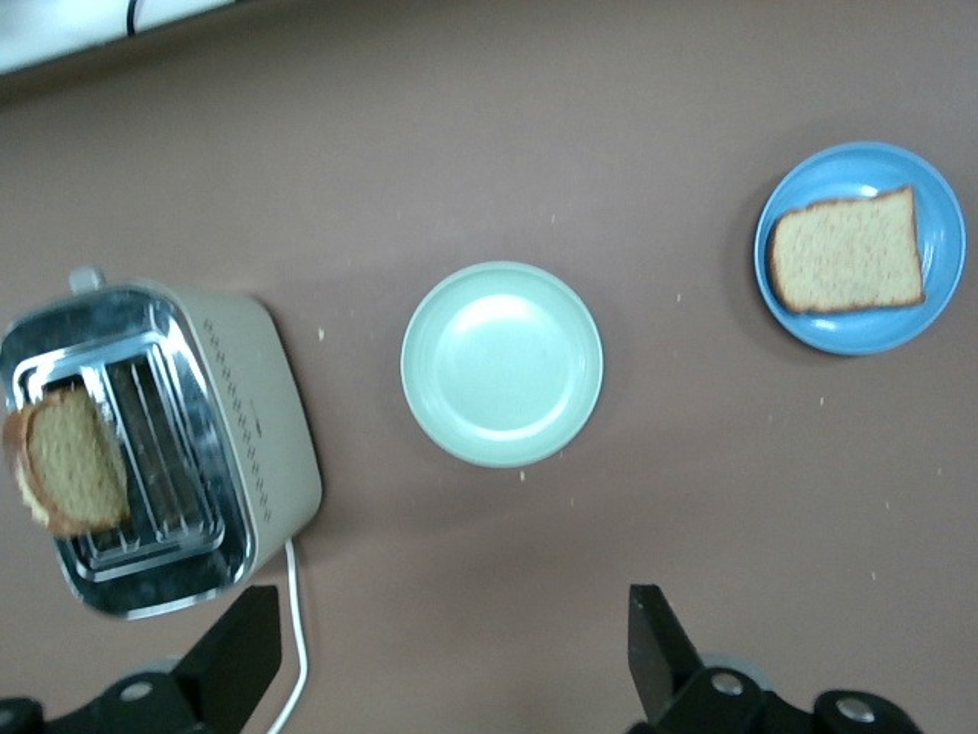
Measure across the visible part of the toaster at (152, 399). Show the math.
True span ~ 24.3 cm
Edges: (114, 283), (217, 594)
Span in the image = sqrt((217 - 114)**2 + (594 - 283)**2) = 328 px
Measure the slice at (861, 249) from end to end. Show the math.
True span ~ 13.7 cm
Edges: (768, 259), (916, 244)
Span in the image = sqrt((916 - 768)**2 + (259 - 244)**2) = 149 px
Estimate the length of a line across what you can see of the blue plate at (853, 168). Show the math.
True span ~ 20.1 cm
Edges: (860, 142), (860, 354)
Span in the image = 354 - 142 = 212 px
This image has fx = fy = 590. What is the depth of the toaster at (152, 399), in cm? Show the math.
Depth = focal length * true span / span in the image = 590 * 24.3 / 328 = 43.7 cm
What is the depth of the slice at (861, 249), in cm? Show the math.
Depth = focal length * true span / span in the image = 590 * 13.7 / 149 = 54.2 cm
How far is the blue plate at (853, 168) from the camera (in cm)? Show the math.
Depth = focal length * true span / span in the image = 590 * 20.1 / 212 = 55.9 cm
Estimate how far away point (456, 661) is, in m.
0.630
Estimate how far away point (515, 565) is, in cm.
62.0
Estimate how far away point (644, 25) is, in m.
0.575
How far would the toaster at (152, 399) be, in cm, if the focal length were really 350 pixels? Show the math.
Depth = focal length * true span / span in the image = 350 * 24.3 / 328 = 25.9 cm
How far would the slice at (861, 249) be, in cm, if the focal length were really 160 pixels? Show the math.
Depth = focal length * true span / span in the image = 160 * 13.7 / 149 = 14.7 cm
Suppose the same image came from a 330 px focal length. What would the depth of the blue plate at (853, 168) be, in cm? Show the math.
Depth = focal length * true span / span in the image = 330 * 20.1 / 212 = 31.3 cm
